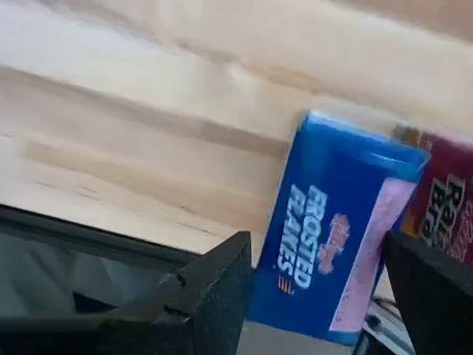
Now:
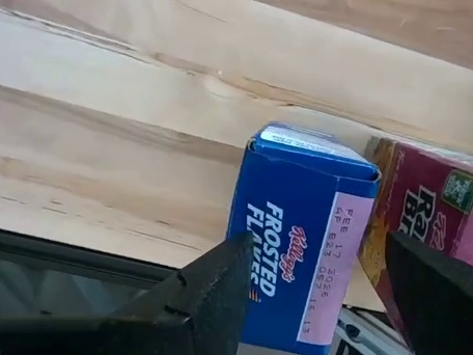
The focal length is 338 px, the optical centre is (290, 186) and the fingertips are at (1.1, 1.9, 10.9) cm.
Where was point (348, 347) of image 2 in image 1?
[368, 336]
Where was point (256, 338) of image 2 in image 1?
[289, 327]
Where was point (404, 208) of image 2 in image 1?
[430, 198]
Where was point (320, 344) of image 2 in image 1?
[352, 332]
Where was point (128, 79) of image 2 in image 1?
[154, 67]
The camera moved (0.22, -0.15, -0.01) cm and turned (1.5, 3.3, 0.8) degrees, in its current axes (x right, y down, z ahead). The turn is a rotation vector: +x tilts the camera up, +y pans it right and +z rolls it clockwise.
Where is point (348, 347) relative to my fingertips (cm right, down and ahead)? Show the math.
Match in image 1: (368, 336)
Lens distortion: small
With the camera's turn undone = (368, 336) rotated by (-1.5, -3.3, -0.8) degrees = (351, 344)
Shift in x = 351 - 348 = 3 px, too small to triangulate
Estimated depth ≈ 23.5 cm
Right of the camera = (x - centre x) × depth / focal length = (348 - 290) × 23.5 / 338 = 4.0 cm
Down from the camera = (y - centre y) × depth / focal length = (347 - 186) × 23.5 / 338 = 11.2 cm
From the fingertips = (right, down, depth) - fingertips = (4.0, 11.2, 23.5) - (1.1, 1.9, 10.9) = (2.9, 9.3, 12.6) cm
Between the fingers? no
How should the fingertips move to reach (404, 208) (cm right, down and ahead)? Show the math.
Match in image 1: (430, 198)
Lens distortion: small
With the camera's turn undone = (430, 198) rotated by (-1.5, -3.3, -0.8) degrees = (408, 205)
Shift in x = 408 - 404 = 4 px, too small to triangulate
Estimated depth ≈ 15.4 cm
Right of the camera = (x - centre x) × depth / focal length = (404 - 290) × 15.4 / 338 = 5.2 cm
Down from the camera = (y - centre y) × depth / focal length = (208 - 186) × 15.4 / 338 = 1.0 cm
From the fingertips = (right, down, depth) - fingertips = (5.2, 1.0, 15.4) - (1.1, 1.9, 10.9) = (4.1, -0.9, 4.5) cm
Between the fingers? no
